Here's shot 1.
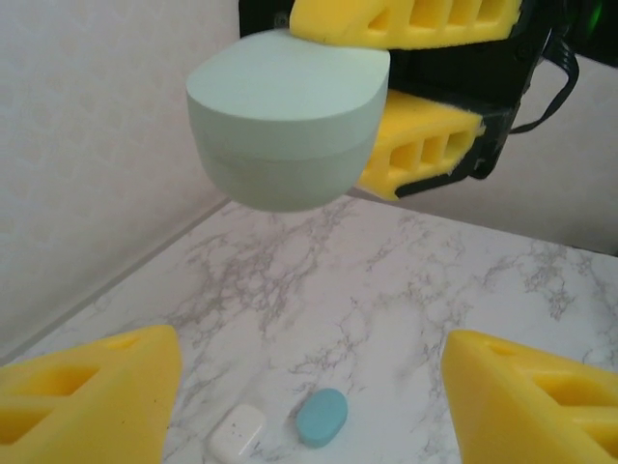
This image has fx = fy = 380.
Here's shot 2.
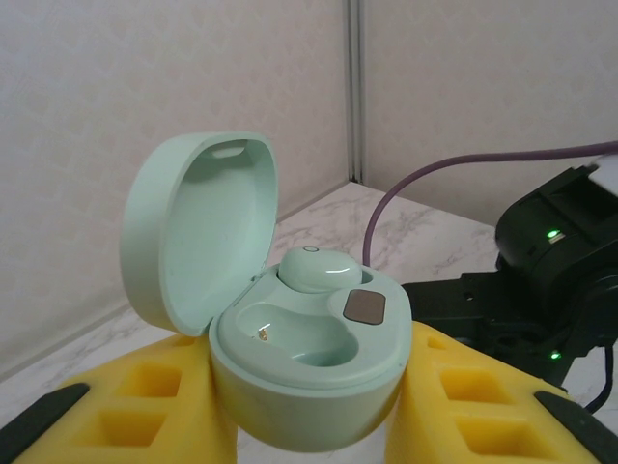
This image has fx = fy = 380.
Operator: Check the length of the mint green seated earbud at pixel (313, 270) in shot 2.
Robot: 21 millimetres.
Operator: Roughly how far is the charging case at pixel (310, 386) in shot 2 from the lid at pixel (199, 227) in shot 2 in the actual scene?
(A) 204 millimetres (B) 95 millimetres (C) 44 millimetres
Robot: (C)
